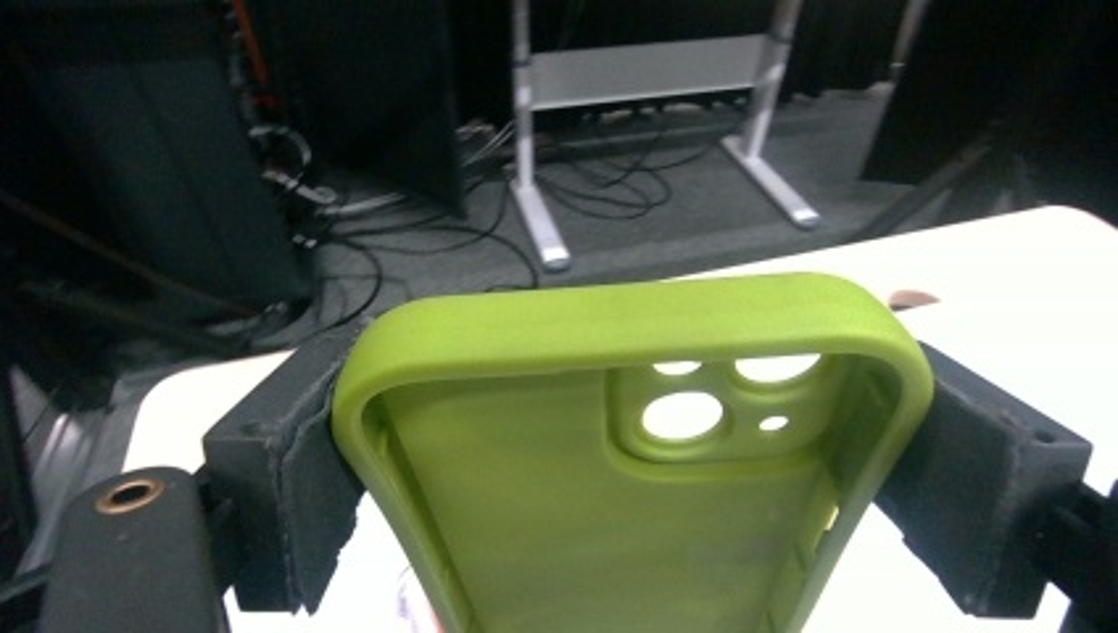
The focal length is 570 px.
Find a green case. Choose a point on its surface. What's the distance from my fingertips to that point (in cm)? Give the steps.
Where the fingertips would meet: pixel (607, 354), depth ≈ 11.4 cm
Green case: pixel (591, 515), depth ≈ 9.2 cm
Ahead = object depth - fingertip depth = 9.2 - 11.4 = -2.2 cm
Right of the fingertips ≈ -0.4 cm
Down from the fingertips ≈ 2.5 cm
Distance = √(ahead² + right² + down²) = √((-2.2)² + (-0.4)² + 2.5²) = 3.4 cm
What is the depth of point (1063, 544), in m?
0.063
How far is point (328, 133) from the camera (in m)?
1.472
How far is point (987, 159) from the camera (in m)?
1.344
